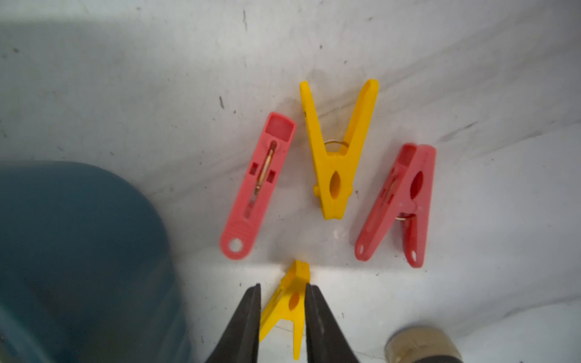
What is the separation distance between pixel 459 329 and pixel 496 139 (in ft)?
0.340

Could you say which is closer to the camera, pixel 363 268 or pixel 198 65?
pixel 198 65

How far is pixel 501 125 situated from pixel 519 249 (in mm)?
64

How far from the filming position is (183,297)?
0.389ft

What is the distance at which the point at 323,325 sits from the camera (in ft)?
0.227

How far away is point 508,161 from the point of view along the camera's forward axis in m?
0.095

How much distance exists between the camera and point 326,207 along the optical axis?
0.298 feet

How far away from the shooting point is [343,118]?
92 millimetres

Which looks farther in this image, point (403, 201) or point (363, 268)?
point (363, 268)

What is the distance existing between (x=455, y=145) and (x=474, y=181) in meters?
0.020

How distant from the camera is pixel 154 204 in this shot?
10.4 cm

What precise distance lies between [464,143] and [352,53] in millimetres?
64

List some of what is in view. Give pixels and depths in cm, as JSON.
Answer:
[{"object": "yellow clothespin", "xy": [337, 150], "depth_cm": 9.4}]

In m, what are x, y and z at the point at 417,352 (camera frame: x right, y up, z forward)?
(0.073, -0.086, 0.110)

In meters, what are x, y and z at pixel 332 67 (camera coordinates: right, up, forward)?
(0.021, 0.045, 0.087)

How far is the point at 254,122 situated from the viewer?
0.093m

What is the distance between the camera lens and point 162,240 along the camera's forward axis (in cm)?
10.6
